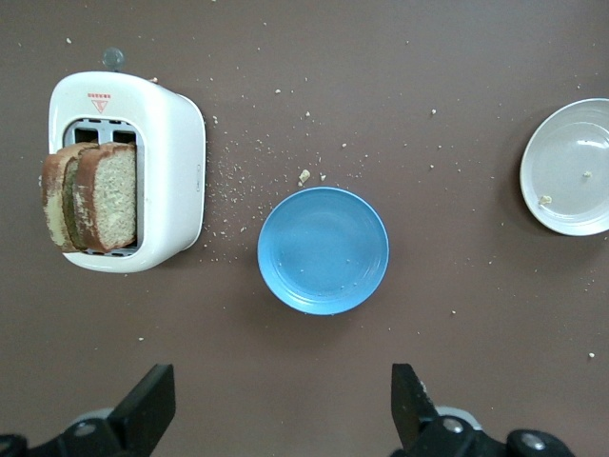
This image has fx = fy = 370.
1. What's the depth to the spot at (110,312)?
approximately 59.8 cm
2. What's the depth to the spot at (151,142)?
approximately 39.4 cm
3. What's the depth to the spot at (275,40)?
approximately 52.4 cm
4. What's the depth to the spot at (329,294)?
approximately 58.7 cm
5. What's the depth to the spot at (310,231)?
approximately 57.0 cm
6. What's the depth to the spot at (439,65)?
approximately 53.0 cm
